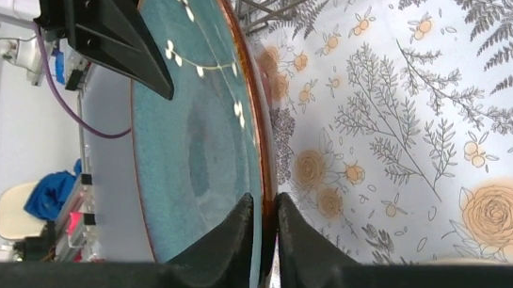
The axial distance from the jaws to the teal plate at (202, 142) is 73 mm.
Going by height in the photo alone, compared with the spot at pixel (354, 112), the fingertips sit lower.
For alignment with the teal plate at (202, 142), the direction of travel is left.
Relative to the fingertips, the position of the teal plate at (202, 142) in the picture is higher.
